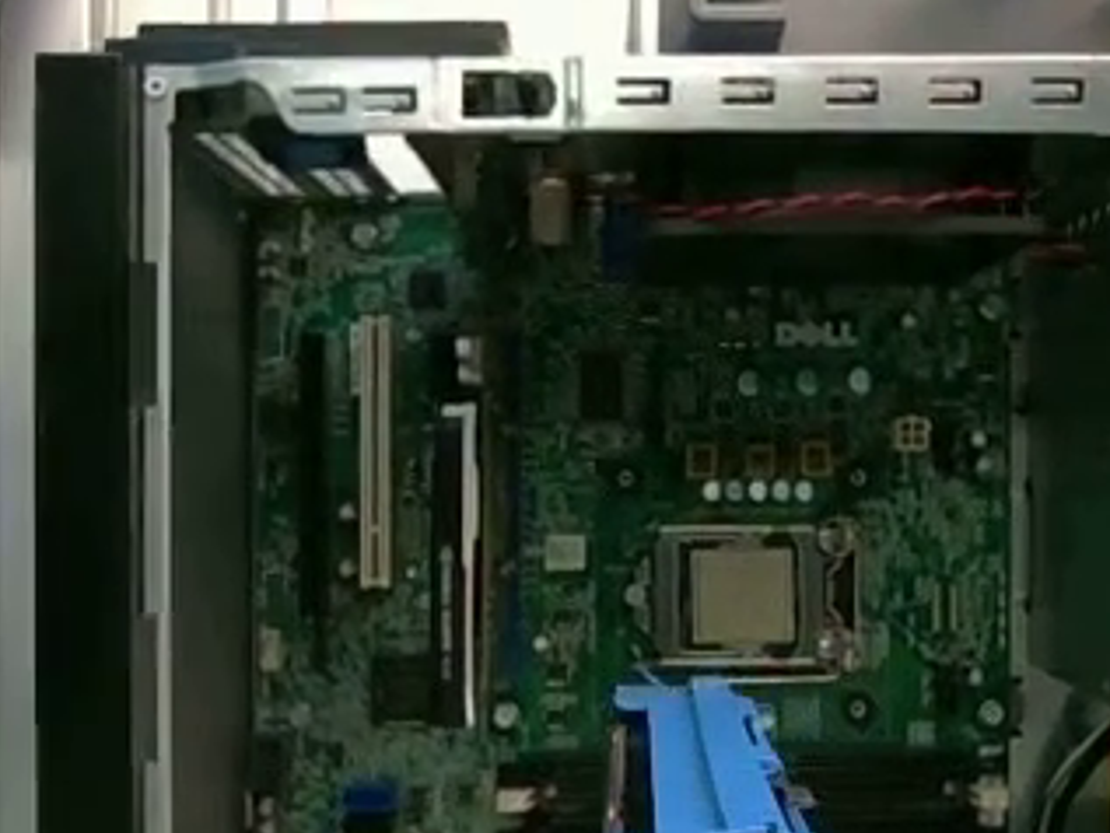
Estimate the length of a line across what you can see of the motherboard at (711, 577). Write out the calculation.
Physical span: about 24.3 cm
Edges: (260, 577), (1013, 577)
Apparent span = 1013 - 260 = 753 px
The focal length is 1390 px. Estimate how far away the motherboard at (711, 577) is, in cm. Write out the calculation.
Depth = focal length * physical span / apparent span = 1390 * 24.3 / 753 = 44.9 cm
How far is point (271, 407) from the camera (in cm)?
44.4
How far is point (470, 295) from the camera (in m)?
0.445
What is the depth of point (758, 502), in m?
0.446
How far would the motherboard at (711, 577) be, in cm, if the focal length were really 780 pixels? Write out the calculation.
Depth = focal length * physical span / apparent span = 780 * 24.3 / 753 = 25.2 cm
